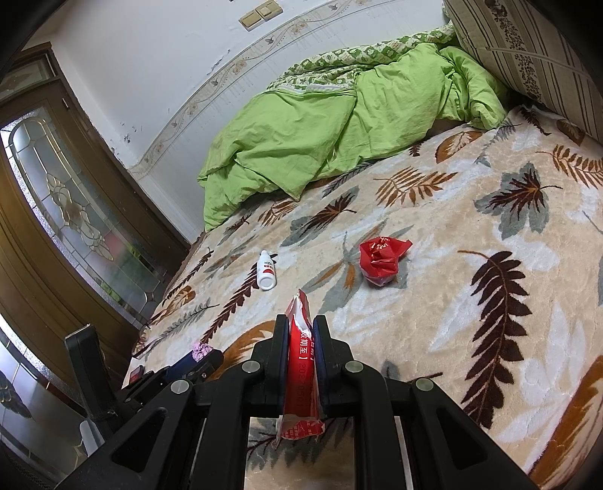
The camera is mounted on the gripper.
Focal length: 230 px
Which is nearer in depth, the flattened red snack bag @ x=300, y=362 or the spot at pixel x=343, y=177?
flattened red snack bag @ x=300, y=362

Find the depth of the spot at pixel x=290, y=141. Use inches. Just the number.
21.4

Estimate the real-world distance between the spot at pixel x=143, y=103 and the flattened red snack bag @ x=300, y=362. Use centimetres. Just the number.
134.4

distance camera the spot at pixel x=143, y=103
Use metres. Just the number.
0.781

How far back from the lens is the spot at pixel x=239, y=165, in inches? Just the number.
25.0

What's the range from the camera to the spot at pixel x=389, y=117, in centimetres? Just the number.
46.4

